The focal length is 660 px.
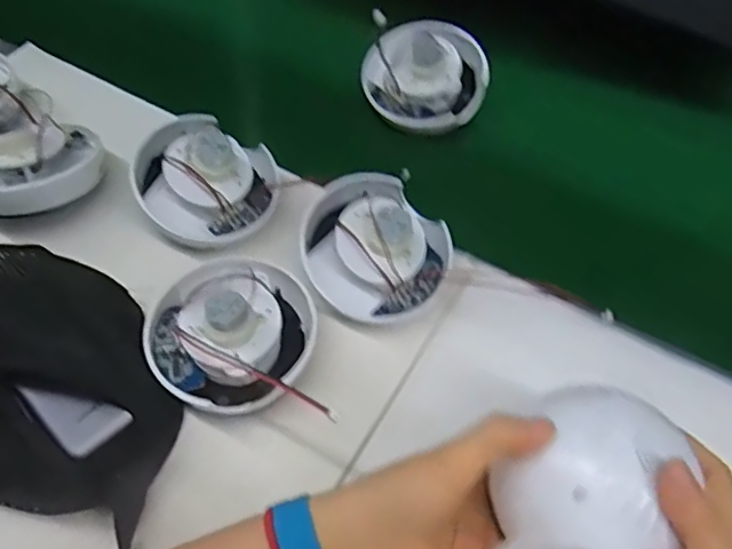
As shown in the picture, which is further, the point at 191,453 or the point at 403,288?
the point at 403,288

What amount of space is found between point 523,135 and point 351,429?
319 mm

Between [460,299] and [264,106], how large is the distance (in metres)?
0.653

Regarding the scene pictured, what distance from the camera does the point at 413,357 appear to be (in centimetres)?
45.5

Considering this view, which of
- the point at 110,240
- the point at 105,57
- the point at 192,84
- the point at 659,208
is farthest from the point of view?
the point at 192,84

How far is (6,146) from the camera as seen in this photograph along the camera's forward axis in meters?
0.464

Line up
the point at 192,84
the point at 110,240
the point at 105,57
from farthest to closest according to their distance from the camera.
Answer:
the point at 192,84 > the point at 105,57 > the point at 110,240

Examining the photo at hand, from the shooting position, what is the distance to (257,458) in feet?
1.339

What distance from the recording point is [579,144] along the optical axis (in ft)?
1.950

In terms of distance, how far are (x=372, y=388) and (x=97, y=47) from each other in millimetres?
626

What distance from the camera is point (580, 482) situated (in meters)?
0.307

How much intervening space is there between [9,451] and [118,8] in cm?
65.8

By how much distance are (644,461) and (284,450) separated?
0.211 metres

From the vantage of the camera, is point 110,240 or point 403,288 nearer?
point 403,288

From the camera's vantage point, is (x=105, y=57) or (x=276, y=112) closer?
(x=105, y=57)

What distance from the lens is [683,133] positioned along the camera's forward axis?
584 millimetres

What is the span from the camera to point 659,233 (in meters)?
0.600

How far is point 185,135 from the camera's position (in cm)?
47.8

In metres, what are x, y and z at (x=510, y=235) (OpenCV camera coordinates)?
(0.135, -0.037, 0.612)

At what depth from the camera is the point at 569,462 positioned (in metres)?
0.314

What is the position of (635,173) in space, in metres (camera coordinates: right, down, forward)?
(0.245, -0.092, 0.594)

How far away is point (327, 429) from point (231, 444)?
6.1cm

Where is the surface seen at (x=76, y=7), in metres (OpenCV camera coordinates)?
(-0.357, -0.329, 0.809)
